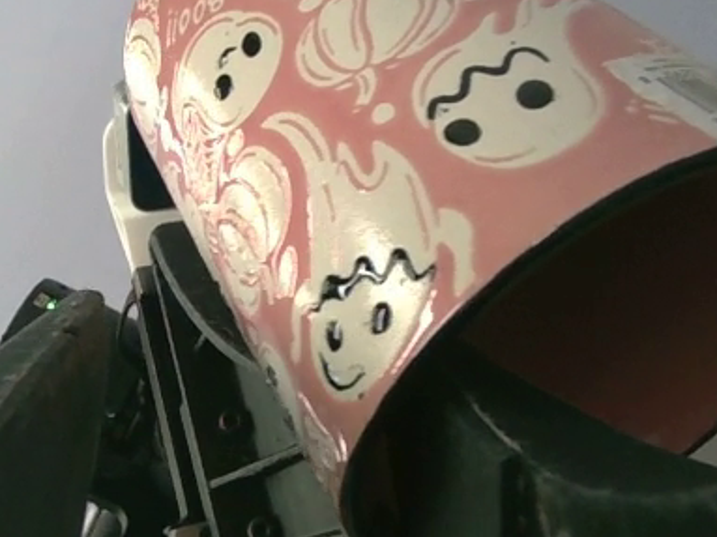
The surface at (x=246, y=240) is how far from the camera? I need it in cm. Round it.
12 centimetres
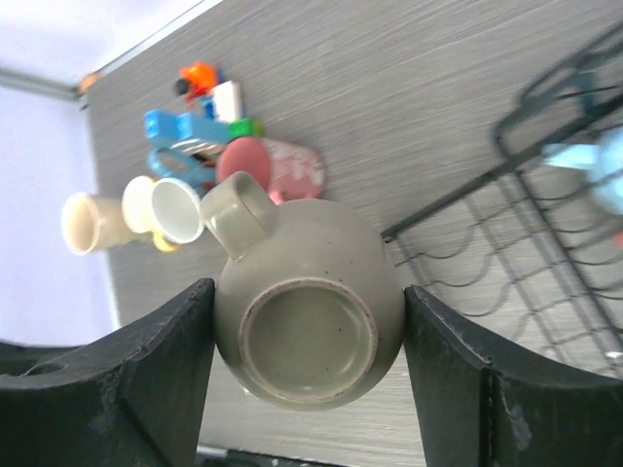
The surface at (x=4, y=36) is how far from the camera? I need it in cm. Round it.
71 centimetres
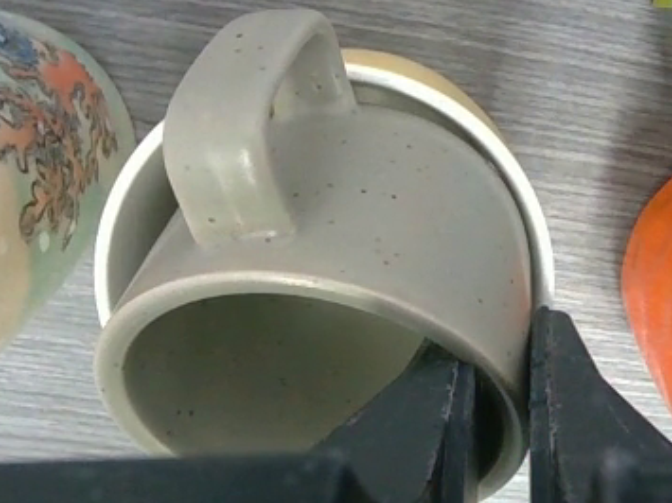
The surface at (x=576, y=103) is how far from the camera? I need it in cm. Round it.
23 centimetres
